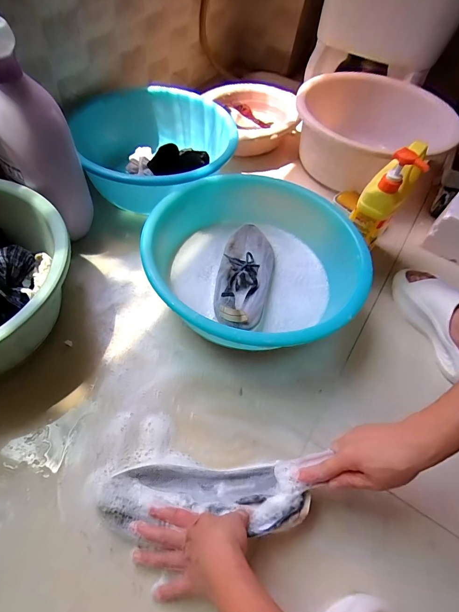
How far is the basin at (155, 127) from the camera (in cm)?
74.6
